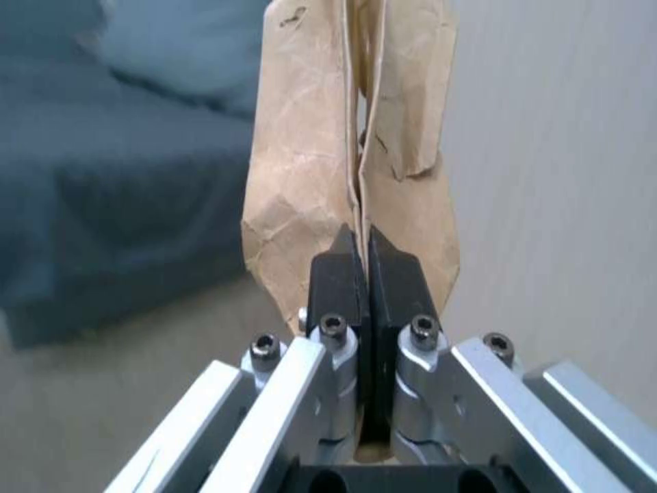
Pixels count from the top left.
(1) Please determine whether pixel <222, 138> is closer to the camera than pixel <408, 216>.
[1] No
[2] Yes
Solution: 1
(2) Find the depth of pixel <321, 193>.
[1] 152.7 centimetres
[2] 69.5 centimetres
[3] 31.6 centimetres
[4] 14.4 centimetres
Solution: 4
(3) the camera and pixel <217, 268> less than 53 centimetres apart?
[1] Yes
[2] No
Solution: 2
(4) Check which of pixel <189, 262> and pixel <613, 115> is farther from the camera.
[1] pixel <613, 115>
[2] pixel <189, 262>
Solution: 2
